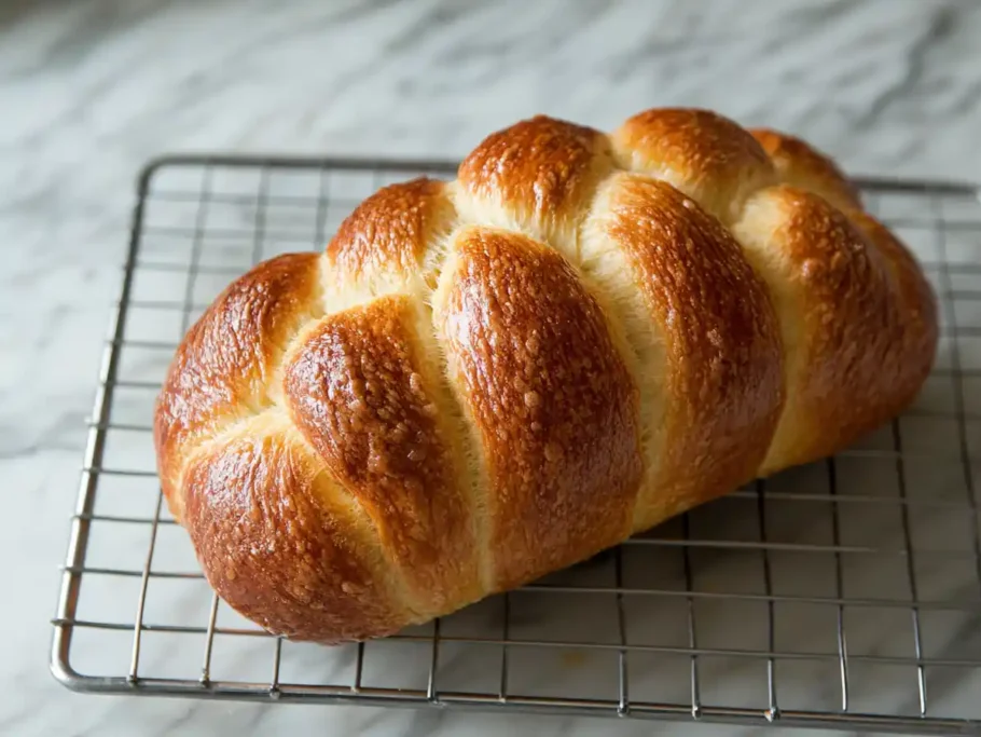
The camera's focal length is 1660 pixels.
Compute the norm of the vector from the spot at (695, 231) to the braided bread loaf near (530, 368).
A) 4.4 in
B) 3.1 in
B)

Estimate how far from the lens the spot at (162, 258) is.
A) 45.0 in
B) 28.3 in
B)

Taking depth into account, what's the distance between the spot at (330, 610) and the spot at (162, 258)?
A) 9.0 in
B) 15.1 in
A)

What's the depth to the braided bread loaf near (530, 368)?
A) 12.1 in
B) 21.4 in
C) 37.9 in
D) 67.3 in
B)

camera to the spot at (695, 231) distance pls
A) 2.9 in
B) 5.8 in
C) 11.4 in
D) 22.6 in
D)

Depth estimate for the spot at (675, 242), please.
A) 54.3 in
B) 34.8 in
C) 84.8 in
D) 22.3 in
D)

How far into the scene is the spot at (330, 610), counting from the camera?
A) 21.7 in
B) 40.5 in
A)

